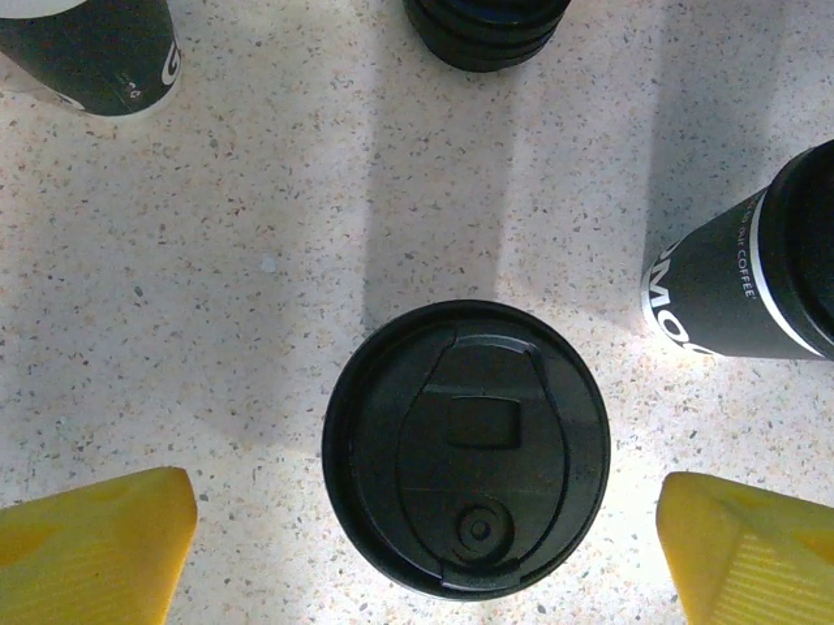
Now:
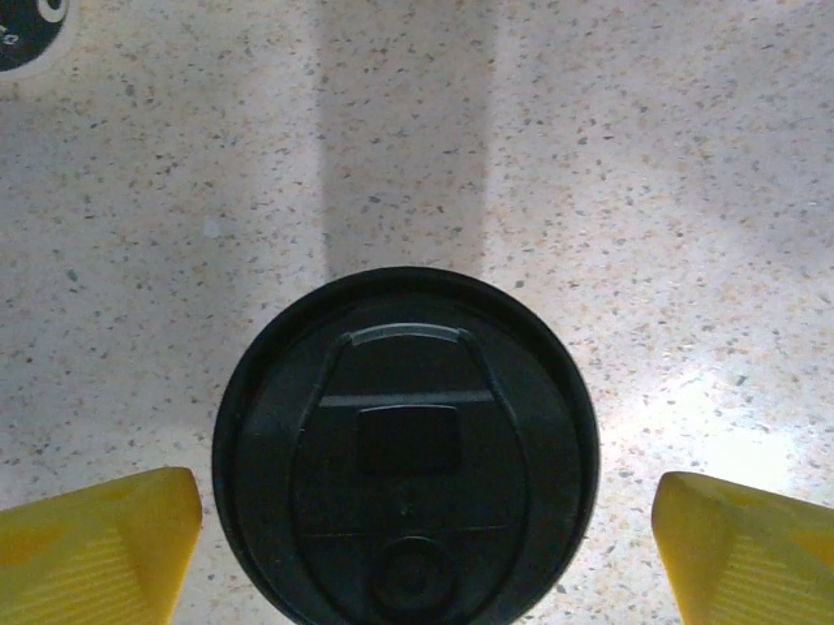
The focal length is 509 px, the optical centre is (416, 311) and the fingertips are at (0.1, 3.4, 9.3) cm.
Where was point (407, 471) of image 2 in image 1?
[485, 443]
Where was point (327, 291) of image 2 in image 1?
[428, 311]
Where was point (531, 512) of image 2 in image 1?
[568, 482]
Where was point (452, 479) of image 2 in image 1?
[513, 455]
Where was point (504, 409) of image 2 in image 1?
[553, 405]
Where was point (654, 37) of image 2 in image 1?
[633, 158]
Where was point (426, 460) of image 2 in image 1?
[499, 436]
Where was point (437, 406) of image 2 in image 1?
[506, 399]
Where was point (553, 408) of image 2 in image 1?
[587, 407]
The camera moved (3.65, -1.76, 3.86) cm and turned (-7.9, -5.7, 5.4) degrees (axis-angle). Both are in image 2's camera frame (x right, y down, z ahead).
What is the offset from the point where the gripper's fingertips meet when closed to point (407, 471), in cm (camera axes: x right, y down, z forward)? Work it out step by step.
Match in image 1: (485, 443)
Lens distortion: small
Corrected for the turn = (485, 443) rotated by (7.9, 5.7, -5.4) degrees = (544, 363)
Shift in x = 544 - 407 = 137 px
Pixels from centre = 544 - 416 = 128 px
Depth = (focal length * move right - pixels from centre * move ahead) / shift = (509 * 3.65 - 128 * 3.86) / 137 = (1857.85 - 494.08) / 137 = 1363.77 / 137 = 10.0 cm
Right of the camera = (x - centre x) * depth / focal length = (407 - 416) * 10.0 / 509 = -0.2 cm
Down from the camera = (y - centre y) * depth / focal length = (471 - 311) * 10.0 / 509 = 3.1 cm
Offset = (right, down, depth) - fingertips = (-0.2, 3.1, 10.0) - (0.1, 3.4, 9.3) = (-0.3, -0.3, 0.7) cm
Between the fingers? maybe
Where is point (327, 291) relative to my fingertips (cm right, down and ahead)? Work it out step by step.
Match in image 1: (428, 311)
Lens distortion: small
Corrected for the turn = (428, 311) rotated by (7.9, 5.7, -5.4) degrees = (476, 237)
Shift in x = 476 - 327 = 149 px
Pixels from centre = 476 - 416 = 60 px
Depth = (focal length * move right - pixels from centre * move ahead) / shift = (509 * 3.65 - 60 * 3.86) / 149 = (1857.85 - 231.6) / 149 = 1626.25 / 149 = 10.9 cm
Right of the camera = (x - centre x) * depth / focal length = (327 - 416) * 10.9 / 509 = -1.9 cm
Down from the camera = (y - centre y) * depth / focal length = (291 - 311) * 10.9 / 509 = -0.4 cm
Offset = (right, down, depth) - fingertips = (-1.9, -0.4, 10.9) - (0.1, 3.4, 9.3) = (-2.0, -3.8, 1.6) cm
Between the fingers? no
